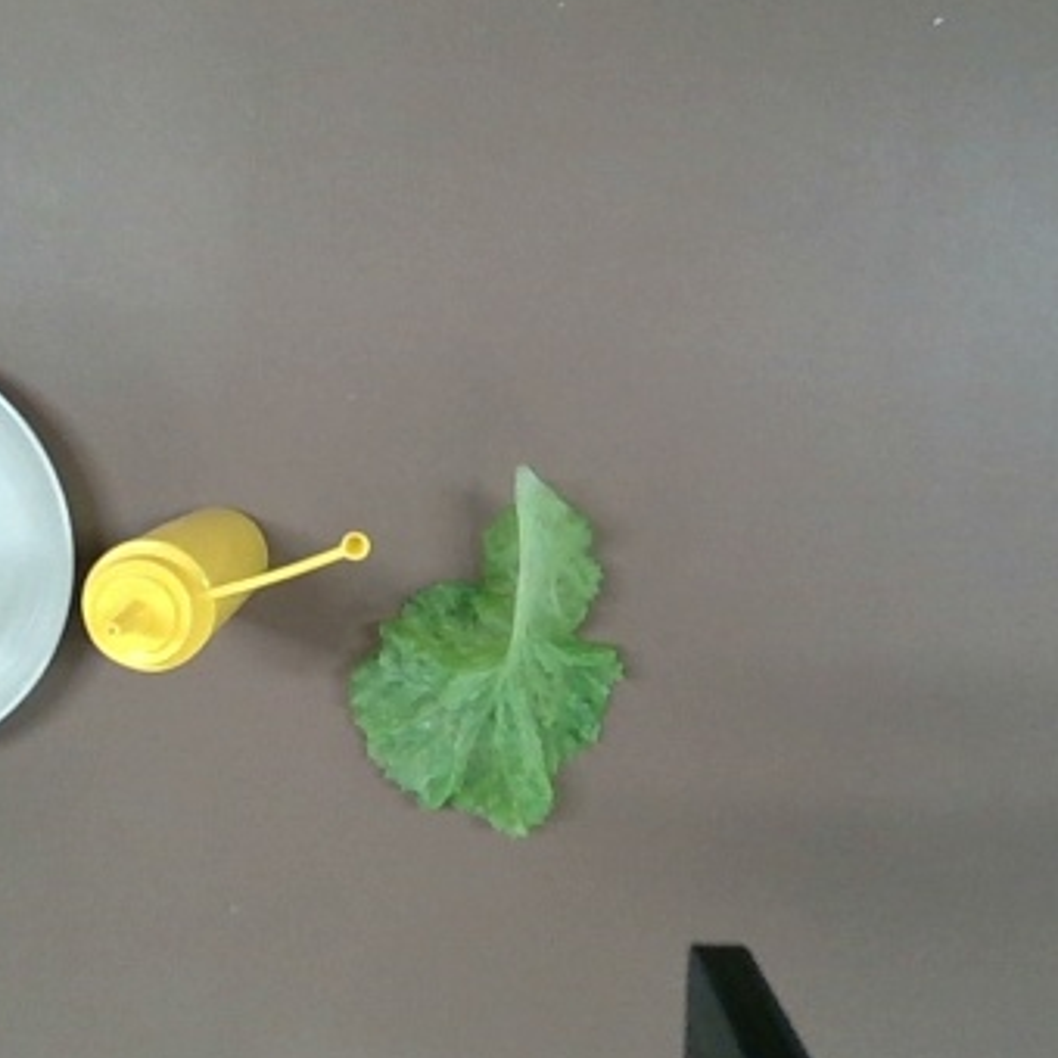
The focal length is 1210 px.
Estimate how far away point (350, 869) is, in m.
0.584
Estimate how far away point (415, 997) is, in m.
0.591
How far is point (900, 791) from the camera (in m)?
0.571
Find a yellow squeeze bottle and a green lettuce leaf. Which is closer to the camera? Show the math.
Yellow squeeze bottle: at (163, 589), depth ~ 41.5 cm
Green lettuce leaf: at (483, 692), depth ~ 54.5 cm
Comparison: 41.5 < 54.5
Closer: yellow squeeze bottle
